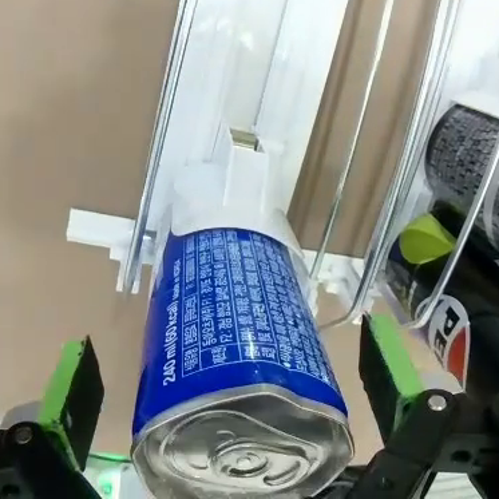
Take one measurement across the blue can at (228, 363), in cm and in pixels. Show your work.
Actual span ≈ 4.7 cm
Edges: (142, 363), (329, 363)
Span in the image = 329 - 142 = 187 px
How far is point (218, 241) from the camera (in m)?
0.15
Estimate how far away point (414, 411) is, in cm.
9.1
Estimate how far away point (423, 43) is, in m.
0.20
